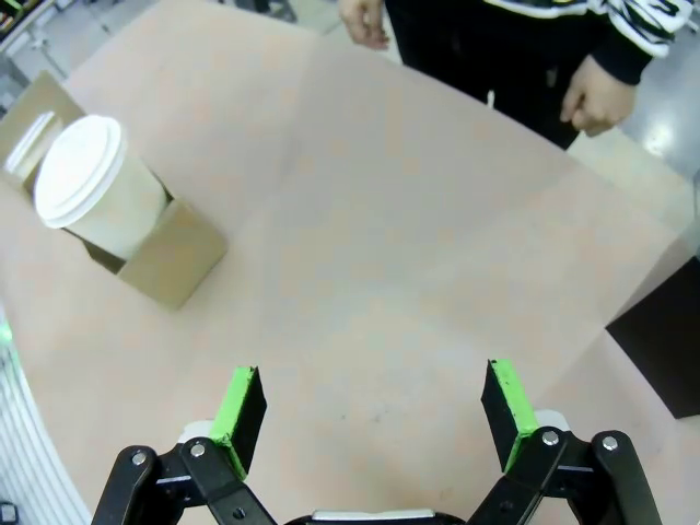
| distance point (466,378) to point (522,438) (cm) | 20.2 |
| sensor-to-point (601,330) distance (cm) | 28.0 |
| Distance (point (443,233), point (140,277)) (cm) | 26.1 |
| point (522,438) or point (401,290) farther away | point (401,290) |
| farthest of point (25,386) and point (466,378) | point (25,386) |
